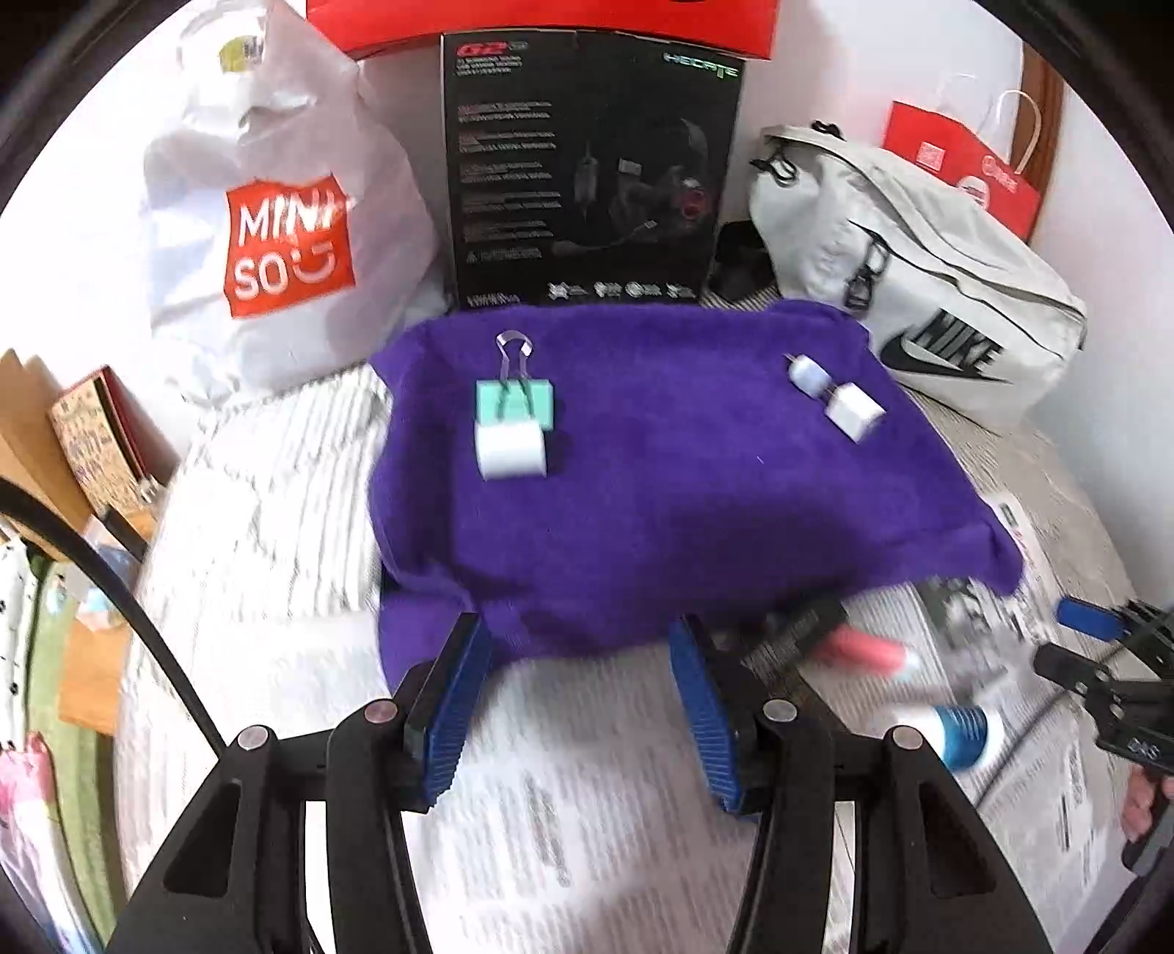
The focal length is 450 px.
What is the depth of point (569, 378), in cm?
28.1
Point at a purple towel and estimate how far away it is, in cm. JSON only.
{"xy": [660, 469], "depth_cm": 23.7}
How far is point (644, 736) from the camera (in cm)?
16.1
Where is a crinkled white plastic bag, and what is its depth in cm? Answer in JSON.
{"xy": [272, 220], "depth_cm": 16.8}
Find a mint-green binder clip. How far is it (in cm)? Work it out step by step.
Pixel: (513, 400)
Edges: (475, 406), (554, 406)
Size in pixels = 554 - 475 = 79 px
Real size: about 4.4 cm
Depth = focal length * real size / size in pixels = 450 * 4.4 / 79 = 25.1 cm
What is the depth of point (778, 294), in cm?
39.7
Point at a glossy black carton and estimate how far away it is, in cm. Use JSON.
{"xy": [588, 169], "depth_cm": 25.0}
